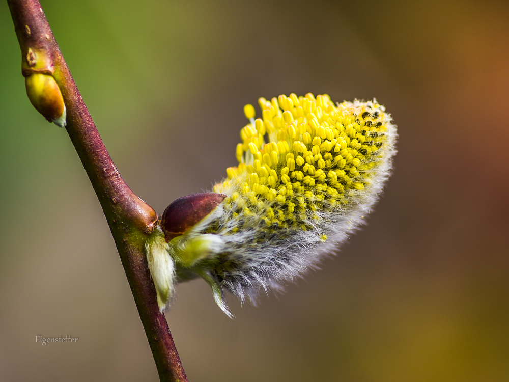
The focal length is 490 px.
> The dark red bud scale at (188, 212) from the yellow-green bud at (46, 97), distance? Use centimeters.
1.8 cm
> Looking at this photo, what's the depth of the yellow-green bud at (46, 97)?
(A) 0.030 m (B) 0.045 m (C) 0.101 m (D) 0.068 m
(B) 0.045 m
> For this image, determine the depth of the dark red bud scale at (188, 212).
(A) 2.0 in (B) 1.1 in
(A) 2.0 in
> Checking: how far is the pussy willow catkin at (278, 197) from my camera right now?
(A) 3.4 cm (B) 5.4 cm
(B) 5.4 cm
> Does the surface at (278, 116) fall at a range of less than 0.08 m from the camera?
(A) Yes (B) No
(A) Yes
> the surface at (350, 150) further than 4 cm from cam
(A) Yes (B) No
(A) Yes
